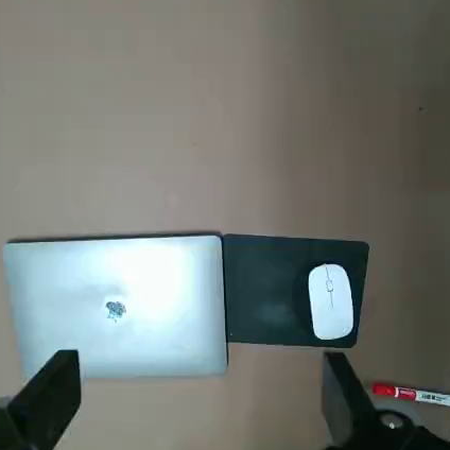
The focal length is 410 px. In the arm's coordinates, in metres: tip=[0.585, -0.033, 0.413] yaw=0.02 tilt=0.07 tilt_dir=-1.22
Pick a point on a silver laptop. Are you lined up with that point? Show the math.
Silver laptop: pixel (133, 301)
Where the gripper would land: (218, 202)
Offset right in the picture: about -0.122 m
Offset up in the picture: about -0.140 m
Picture right, in the arm's axes = (cos(yaw), sin(yaw)) = (cos(0.02), sin(0.02)) = (1.000, 0.020)
Picture up, in the arm's axes = (-sin(yaw), cos(yaw)) = (-0.020, 1.000)
Move = offset right * picture right + offset up * picture up = -0.122 * (1.000, 0.020) + (-0.140) * (-0.020, 1.000) = (-0.119, -0.142) m
Goal = tip + move = (0.585, -0.033) + (-0.119, -0.142) = (0.466, -0.175) m
Distance to move = sqrt((-0.119)^2 + (-0.142)^2) = 0.185 m
Lined up (within 0.02 m)? 0.185 >= 0.02, so no
